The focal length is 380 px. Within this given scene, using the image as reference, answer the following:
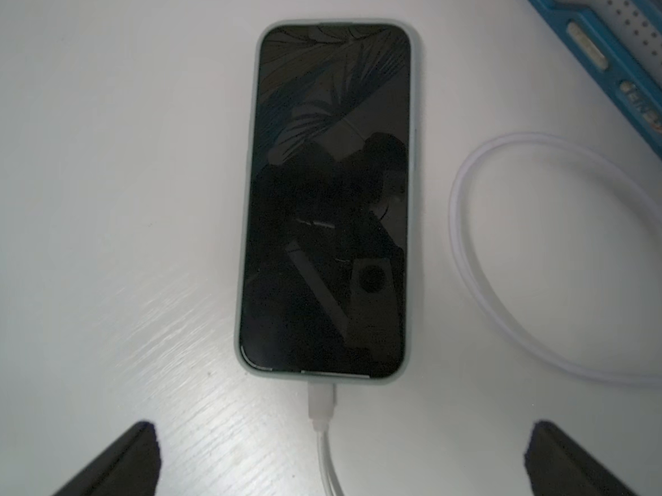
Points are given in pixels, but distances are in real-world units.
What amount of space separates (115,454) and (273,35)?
164mm

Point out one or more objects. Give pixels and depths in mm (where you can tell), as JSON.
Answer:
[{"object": "charging cable", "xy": [321, 406]}, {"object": "phone", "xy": [324, 195], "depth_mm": 168}, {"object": "blue-fronted box", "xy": [630, 37], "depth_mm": 142}]

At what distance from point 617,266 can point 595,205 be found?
0.084 feet

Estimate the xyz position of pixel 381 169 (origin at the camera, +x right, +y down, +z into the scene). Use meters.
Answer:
(0.023, -0.033, 0.166)

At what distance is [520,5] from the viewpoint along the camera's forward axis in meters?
0.176

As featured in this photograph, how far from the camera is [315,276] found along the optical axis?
0.164 m

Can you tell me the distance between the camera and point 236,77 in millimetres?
185

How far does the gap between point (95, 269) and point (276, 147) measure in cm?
10.0

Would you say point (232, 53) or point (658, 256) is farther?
point (232, 53)

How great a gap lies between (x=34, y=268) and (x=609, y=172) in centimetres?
26.8

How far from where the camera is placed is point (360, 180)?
0.547ft

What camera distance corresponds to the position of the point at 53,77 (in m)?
0.193

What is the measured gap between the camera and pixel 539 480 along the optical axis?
0.093 metres

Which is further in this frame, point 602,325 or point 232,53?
point 232,53

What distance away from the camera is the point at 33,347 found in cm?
18.0

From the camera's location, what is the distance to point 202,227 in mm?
179

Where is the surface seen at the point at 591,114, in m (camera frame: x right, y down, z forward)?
(0.119, -0.057, 0.168)
